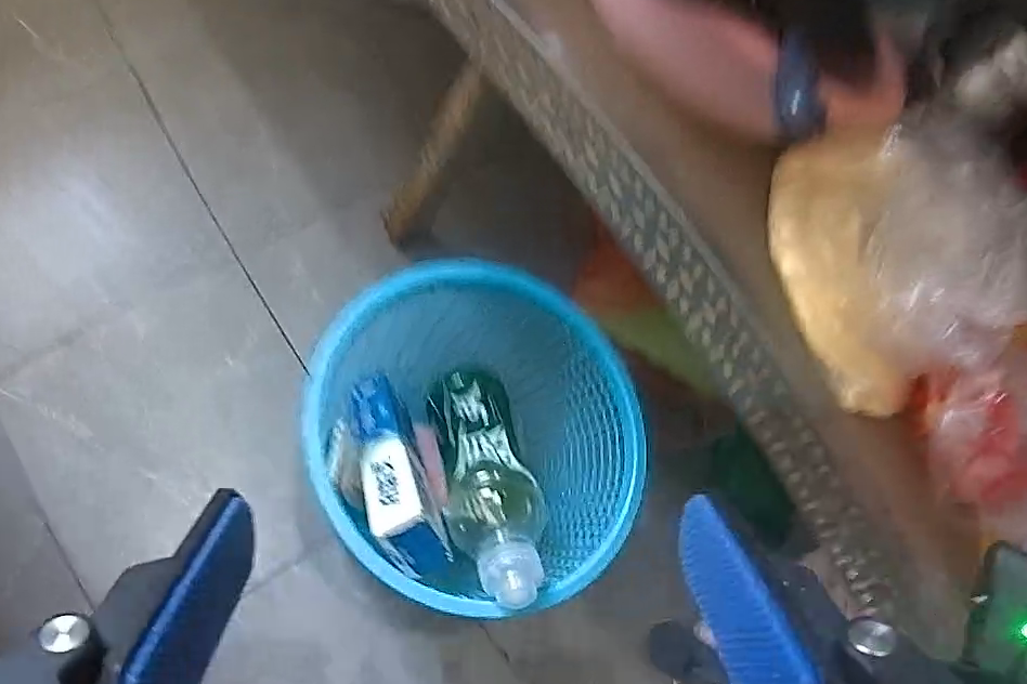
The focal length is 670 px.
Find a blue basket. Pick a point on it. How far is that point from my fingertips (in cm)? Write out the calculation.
Where the fingertips would meet: pixel (457, 506), depth ≈ 13.1 cm
Blue basket: pixel (444, 315), depth ≈ 49.9 cm
Ahead = object depth - fingertip depth = 49.9 - 13.1 = 36.8 cm
Right of the fingertips ≈ -1.1 cm
Down from the fingertips ≈ -4.8 cm
Distance = sqrt(ahead^2 + right^2 + down^2) = sqrt(36.8^2 + (-1.1)^2 + (-4.8)^2) = 37.1 cm
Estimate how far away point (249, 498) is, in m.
0.566
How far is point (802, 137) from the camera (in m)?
0.260
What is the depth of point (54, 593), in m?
0.472
